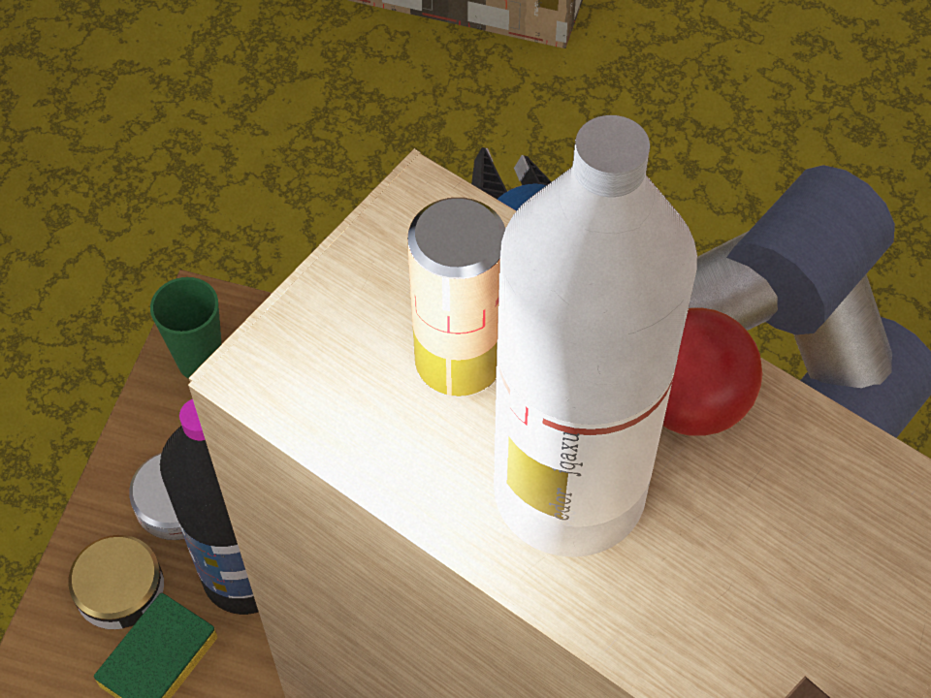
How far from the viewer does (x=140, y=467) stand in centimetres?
150.6

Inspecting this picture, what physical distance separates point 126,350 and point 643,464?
2.013 meters

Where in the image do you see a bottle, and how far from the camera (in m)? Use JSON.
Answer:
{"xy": [588, 344], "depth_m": 0.674}

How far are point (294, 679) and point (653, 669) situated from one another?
1.863 feet

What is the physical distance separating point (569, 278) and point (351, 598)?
17.45 inches

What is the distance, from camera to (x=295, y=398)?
3.021ft

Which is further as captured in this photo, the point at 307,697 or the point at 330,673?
the point at 307,697

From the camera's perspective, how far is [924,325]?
271.6 cm

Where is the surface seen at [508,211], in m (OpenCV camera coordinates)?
(0.028, -0.088, 0.993)

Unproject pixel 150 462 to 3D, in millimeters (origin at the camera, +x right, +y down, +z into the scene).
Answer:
(-307, 111, 1506)

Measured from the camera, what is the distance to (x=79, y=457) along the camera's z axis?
258.4 cm

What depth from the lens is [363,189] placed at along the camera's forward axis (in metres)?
2.876

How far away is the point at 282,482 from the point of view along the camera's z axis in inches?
37.26

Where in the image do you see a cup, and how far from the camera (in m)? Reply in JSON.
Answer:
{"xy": [187, 313], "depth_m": 1.574}

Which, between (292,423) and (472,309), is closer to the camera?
(472,309)

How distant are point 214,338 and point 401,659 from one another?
56.5 cm

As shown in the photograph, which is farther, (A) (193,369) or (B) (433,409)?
(A) (193,369)

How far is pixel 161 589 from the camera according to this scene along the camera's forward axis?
146.1 cm

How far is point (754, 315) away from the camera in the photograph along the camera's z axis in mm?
1264
